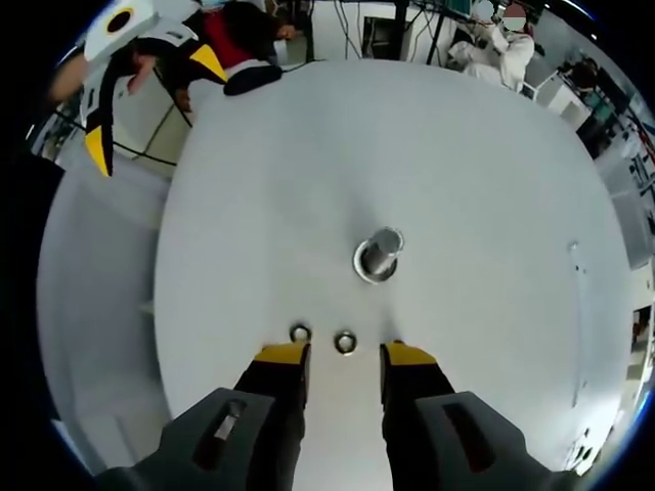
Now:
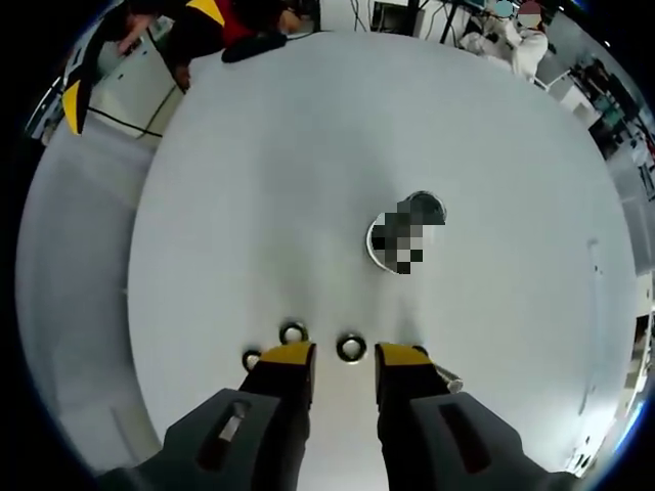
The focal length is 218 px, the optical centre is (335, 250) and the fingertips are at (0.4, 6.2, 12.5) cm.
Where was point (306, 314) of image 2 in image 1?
[309, 317]
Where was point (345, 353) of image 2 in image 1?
[340, 347]
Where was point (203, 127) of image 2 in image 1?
[213, 160]
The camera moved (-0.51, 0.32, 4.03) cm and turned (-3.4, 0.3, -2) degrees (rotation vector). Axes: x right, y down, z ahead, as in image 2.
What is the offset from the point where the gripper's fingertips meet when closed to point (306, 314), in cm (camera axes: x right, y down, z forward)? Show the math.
Same point in image 1: (309, 317)
Lens distortion: too large to triangulate
Estimated depth ≈ 13.3 cm
Right of the camera ≈ -1.8 cm
Down from the camera ≈ 4.1 cm
From the fingertips = (right, down, depth) − fingertips = (-1.8, 4.1, 13.3) − (0.4, 6.2, 12.5) = (-2.2, -2.1, 0.8) cm
Would closing now pinch that exact spot? no
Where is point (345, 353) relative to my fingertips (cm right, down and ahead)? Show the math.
Same point in image 1: (340, 347)
Lens distortion: small
Corrected for the turn = (340, 347) rotated by (3.4, -0.3, 2) degrees = (336, 332)
Parallax in y = 332 − 353 = -21 px
Pixels from centre = 332 − 250 = 82 px
Depth = (focal length × move down − pixels from centre × move ahead) ÷ parallax = (218 × 0.32 − 82 × 4.03) ÷ (-21) = (69.76 − 330.46) ÷ (-21) = -260.7 ÷ (-21) = 12.4 cm
Right of the camera ≈ 0.6 cm
Down from the camera ≈ 6.4 cm
From the fingertips = (right, down, depth) − fingertips = (0.6, 6.4, 12.4) − (0.4, 6.2, 12.5) = (0.2, 0.2, -0.1) cm
Would closing now pinch that exact spot? yes
